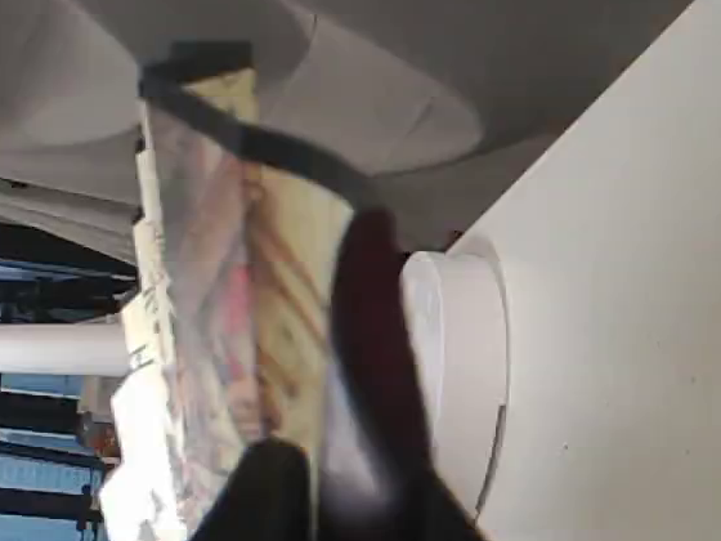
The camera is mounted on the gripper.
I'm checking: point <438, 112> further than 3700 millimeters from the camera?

No.

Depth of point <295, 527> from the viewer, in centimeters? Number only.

9.9

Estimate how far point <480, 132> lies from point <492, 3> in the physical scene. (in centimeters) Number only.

38.8

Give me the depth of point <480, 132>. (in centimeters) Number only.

239.8

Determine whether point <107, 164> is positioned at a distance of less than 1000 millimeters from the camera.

No.

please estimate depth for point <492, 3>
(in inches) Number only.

81.1

